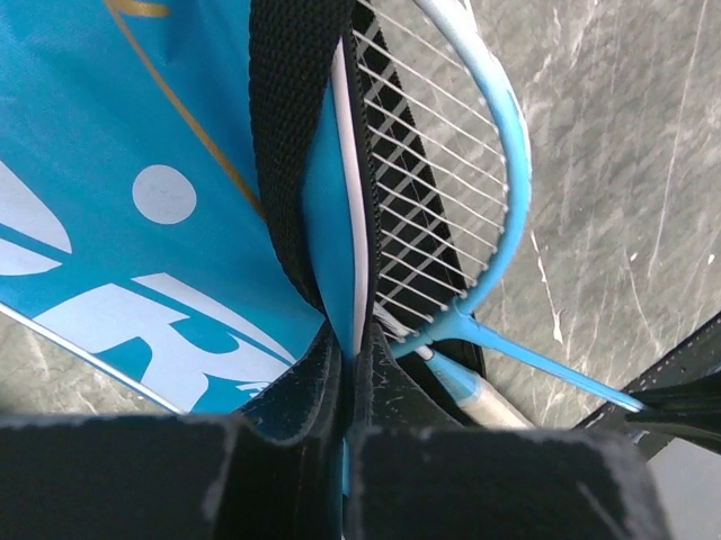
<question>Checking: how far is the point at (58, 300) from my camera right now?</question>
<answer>Approximately 0.229 m.</answer>
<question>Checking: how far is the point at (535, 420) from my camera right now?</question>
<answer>Approximately 0.405 m.</answer>
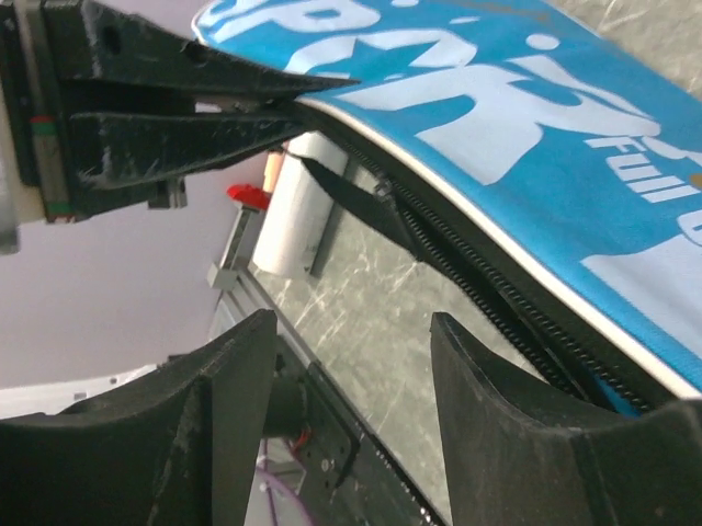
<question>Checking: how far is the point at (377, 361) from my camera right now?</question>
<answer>Approximately 0.437 m.</answer>
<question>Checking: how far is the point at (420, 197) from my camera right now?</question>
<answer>Approximately 0.143 m.</answer>
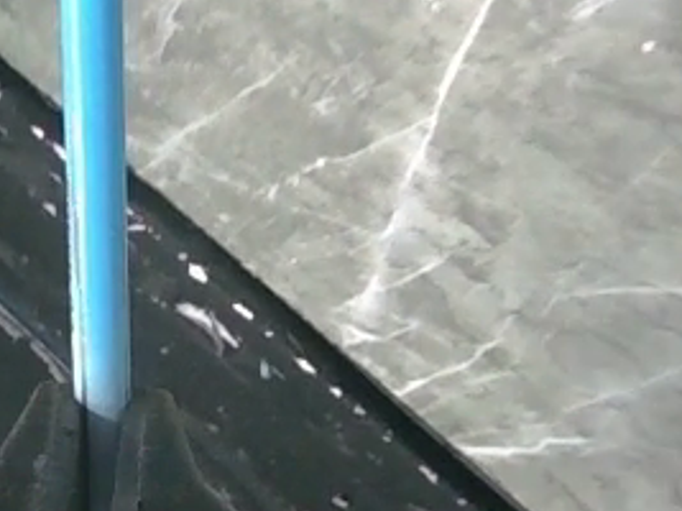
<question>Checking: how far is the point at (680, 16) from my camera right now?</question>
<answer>Approximately 0.228 m.</answer>
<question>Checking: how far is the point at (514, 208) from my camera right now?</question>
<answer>Approximately 0.258 m.</answer>
